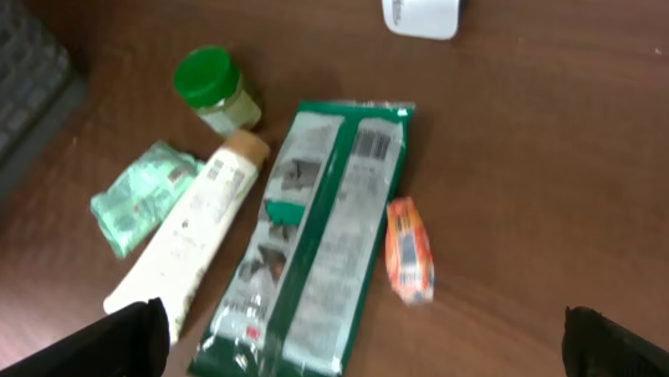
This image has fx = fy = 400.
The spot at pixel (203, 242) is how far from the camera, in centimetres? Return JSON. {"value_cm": 39.7}
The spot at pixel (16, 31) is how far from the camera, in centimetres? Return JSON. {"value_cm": 50.2}
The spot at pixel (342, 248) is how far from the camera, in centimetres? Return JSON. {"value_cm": 37.0}
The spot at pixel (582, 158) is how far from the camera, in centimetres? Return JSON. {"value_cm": 35.7}
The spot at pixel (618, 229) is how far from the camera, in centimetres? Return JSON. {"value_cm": 32.1}
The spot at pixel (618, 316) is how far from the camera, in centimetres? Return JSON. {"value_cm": 29.4}
